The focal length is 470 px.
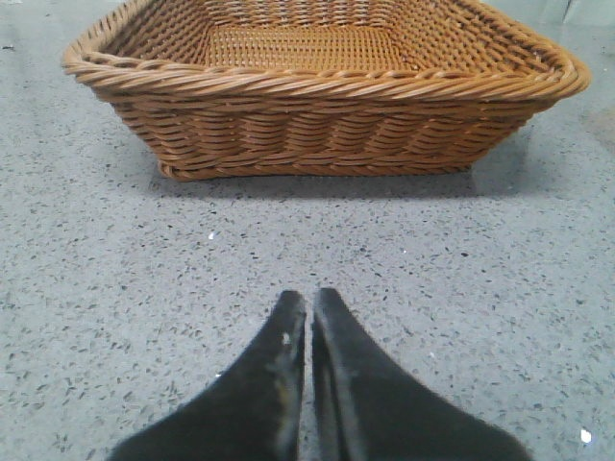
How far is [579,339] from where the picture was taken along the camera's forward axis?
175mm

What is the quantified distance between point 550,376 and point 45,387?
165mm

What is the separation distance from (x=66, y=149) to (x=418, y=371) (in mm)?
232

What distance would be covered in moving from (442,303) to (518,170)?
0.423ft

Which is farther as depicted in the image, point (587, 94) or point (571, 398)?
point (587, 94)

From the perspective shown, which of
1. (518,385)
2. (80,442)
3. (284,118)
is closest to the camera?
(80,442)

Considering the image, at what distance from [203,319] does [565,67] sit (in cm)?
19.8

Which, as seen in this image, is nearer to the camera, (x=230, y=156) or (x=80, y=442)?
(x=80, y=442)

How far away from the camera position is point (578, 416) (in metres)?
0.149

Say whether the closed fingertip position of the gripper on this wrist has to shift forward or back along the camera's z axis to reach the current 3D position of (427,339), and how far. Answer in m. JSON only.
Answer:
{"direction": "forward", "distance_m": 0.056}

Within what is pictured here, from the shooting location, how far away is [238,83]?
0.633ft

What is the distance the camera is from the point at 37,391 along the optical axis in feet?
0.491

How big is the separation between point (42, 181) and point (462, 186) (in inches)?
8.77

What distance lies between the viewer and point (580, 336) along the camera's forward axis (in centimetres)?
17.5

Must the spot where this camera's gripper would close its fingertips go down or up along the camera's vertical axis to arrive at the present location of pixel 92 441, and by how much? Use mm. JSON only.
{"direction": "down", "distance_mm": 33}

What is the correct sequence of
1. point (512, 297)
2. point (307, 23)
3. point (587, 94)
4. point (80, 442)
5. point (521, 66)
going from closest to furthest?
point (80, 442) < point (512, 297) < point (521, 66) < point (587, 94) < point (307, 23)

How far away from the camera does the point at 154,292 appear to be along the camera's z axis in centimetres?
18.6

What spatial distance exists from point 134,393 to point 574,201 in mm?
229

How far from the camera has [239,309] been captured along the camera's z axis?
0.180 meters

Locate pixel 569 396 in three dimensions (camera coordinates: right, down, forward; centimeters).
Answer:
(8.5, 6.0, 15.5)

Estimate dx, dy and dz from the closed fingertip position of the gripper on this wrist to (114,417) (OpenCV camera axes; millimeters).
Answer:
(-58, 29, 27)

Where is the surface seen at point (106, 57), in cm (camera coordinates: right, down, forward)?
(-8.4, -6.4, 19.8)

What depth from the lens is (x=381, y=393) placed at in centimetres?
6.7

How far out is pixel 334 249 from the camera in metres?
0.212

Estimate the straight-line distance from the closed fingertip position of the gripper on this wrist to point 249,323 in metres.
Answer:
0.063

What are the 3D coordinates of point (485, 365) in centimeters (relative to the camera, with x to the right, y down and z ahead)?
(6.1, 5.3, 16.4)

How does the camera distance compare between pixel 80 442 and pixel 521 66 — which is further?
pixel 521 66
